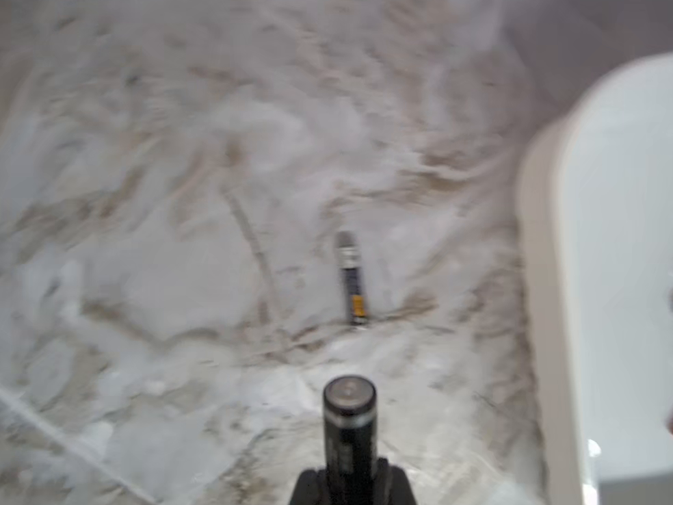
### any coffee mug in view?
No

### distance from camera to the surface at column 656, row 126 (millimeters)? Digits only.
235

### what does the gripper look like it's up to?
Probably picking up a small dark item

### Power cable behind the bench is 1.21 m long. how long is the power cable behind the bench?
The power cable is 1.21 m long.

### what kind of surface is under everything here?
Grey and brown marble-patterned surface

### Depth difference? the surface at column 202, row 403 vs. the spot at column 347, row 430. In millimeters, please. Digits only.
156

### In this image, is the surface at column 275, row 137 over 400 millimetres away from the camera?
nope

